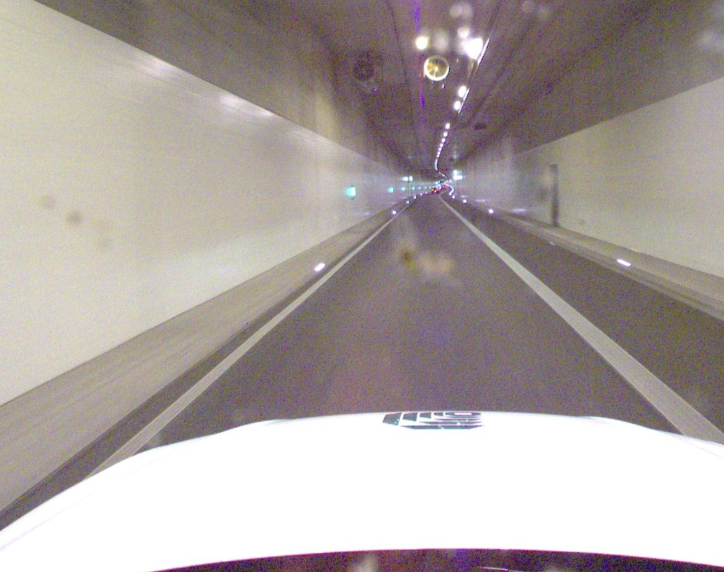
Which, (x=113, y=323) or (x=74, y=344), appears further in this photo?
(x=113, y=323)

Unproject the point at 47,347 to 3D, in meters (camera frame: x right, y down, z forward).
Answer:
(-2.47, 0.43, 5.24)

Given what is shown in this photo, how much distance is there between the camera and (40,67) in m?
4.90

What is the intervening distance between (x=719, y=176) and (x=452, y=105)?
844 inches

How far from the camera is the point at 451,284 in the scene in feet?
31.6

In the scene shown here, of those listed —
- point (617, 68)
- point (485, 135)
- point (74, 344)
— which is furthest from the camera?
point (485, 135)

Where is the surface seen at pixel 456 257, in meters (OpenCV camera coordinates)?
(2.14, -0.63, 13.26)

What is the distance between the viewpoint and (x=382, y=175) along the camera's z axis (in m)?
39.0

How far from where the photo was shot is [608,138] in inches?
547

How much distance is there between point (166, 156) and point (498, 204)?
108 feet

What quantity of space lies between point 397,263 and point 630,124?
588 centimetres

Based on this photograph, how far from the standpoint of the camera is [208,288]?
8.61 metres

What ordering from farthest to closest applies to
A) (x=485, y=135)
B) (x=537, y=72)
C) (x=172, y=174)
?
(x=485, y=135)
(x=537, y=72)
(x=172, y=174)

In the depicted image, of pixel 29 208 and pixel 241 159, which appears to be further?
pixel 241 159

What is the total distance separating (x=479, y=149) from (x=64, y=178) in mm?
46856

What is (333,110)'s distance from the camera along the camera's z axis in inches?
769

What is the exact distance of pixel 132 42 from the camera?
6364 millimetres

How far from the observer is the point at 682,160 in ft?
32.1

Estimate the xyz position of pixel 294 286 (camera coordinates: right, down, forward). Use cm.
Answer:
(-102, -4, 994)

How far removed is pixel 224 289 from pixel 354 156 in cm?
1624

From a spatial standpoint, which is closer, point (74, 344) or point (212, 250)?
point (74, 344)

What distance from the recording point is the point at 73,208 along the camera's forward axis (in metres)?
5.44

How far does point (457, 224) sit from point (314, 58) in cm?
1026
